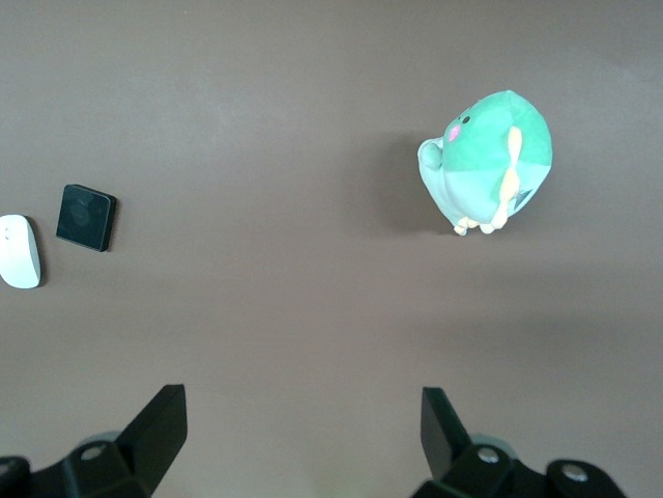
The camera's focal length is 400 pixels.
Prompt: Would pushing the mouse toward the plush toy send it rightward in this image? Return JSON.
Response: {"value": "yes"}

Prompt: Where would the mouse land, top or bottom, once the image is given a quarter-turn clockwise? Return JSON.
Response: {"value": "top"}

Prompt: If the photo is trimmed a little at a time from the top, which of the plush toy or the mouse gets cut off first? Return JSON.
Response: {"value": "the plush toy"}

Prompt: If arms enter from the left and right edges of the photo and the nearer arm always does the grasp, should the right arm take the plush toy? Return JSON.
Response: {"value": "yes"}

